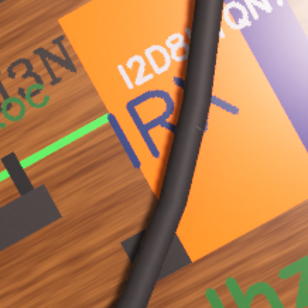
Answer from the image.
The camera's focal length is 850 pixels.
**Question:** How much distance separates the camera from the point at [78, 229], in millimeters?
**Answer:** 202 millimeters

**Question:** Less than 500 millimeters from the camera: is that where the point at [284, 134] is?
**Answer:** yes

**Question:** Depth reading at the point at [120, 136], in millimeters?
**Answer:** 202 millimeters

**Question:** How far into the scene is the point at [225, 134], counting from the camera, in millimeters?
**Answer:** 203 millimeters

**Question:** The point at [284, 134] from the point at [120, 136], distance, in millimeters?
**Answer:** 39 millimeters

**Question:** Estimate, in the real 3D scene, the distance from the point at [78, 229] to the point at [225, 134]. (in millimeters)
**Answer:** 41 millimeters

